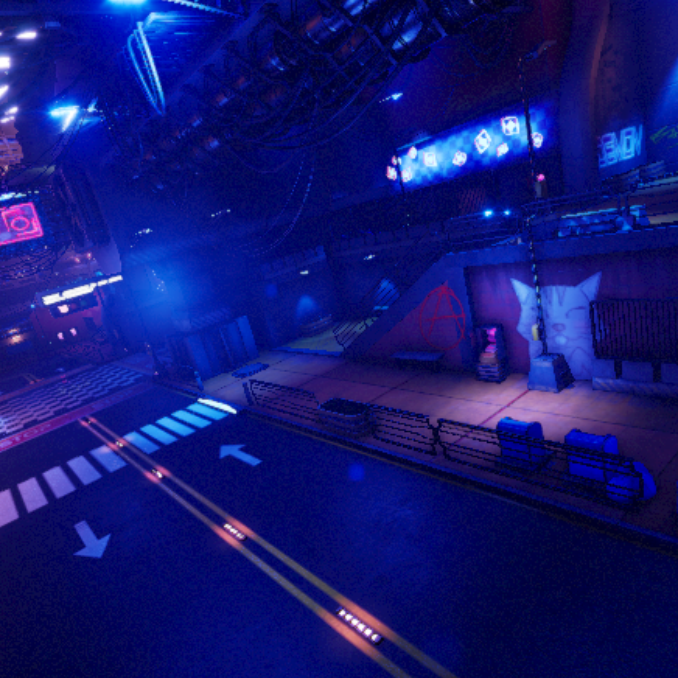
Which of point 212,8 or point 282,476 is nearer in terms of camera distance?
point 212,8

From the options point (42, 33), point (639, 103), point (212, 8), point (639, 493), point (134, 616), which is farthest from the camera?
point (639, 103)

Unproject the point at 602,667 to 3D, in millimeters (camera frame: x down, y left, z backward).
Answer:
(5004, -3965, -7515)

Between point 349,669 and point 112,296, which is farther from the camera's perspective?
point 112,296

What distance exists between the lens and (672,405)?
14042 mm

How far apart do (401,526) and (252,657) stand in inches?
177

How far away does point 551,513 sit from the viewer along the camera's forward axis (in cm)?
1112

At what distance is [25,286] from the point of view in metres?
59.0

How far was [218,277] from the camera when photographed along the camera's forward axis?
1222 inches

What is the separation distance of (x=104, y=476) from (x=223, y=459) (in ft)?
17.2

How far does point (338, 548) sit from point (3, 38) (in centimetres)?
1594

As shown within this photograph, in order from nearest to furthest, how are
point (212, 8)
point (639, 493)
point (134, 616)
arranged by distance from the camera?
1. point (639, 493)
2. point (134, 616)
3. point (212, 8)

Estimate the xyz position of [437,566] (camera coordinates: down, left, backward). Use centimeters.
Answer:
(479, -203, -1028)

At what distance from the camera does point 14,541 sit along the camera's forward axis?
15447mm

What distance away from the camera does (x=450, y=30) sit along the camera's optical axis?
458 inches

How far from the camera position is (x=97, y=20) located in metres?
14.7

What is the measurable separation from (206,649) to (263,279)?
2390 cm

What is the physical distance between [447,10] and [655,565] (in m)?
11.8

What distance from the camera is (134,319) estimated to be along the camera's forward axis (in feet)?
146

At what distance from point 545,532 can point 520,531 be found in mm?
489

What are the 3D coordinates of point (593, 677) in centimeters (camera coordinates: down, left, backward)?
(508, -378, -740)

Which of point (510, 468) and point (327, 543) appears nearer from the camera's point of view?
point (327, 543)

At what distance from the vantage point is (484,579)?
31.8 ft
